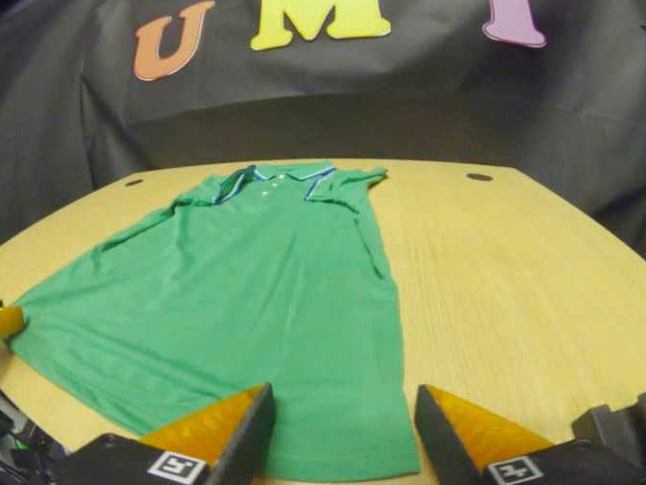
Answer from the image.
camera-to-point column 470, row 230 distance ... 341 mm.
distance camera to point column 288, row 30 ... 585 mm.
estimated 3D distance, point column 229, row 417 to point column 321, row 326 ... 119 mm.
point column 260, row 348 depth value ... 206 mm.
